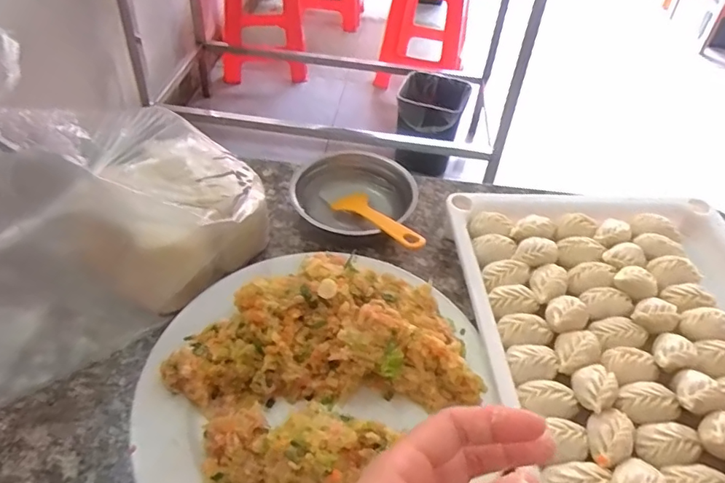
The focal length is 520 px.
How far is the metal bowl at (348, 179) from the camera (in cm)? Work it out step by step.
Edge pixels: (289, 194), (418, 194)
True span ≈ 12.8 cm
Span in pixels = 418 - 289 = 129 px
Depth = focal length · true span / span in pixels = 520 · 12.8 / 129 = 51.6 cm
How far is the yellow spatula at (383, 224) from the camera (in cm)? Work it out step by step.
Edge pixels: (338, 199), (425, 244)
True span ≈ 9.1 cm
Span in pixels = √((425 - 338)² + (244 - 199)²) = 98 px
Depth = focal length · true span / span in pixels = 520 · 9.1 / 98 = 48.3 cm
